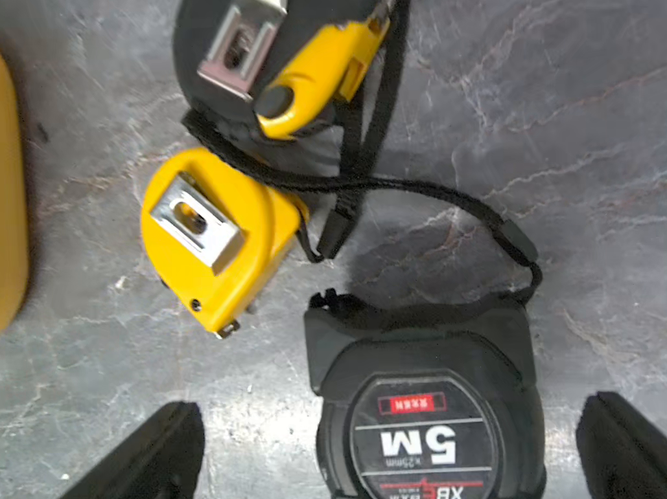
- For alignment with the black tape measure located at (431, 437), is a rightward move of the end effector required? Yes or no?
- Yes.
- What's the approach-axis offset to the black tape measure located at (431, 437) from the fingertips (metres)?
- Roughly 0.018 m.
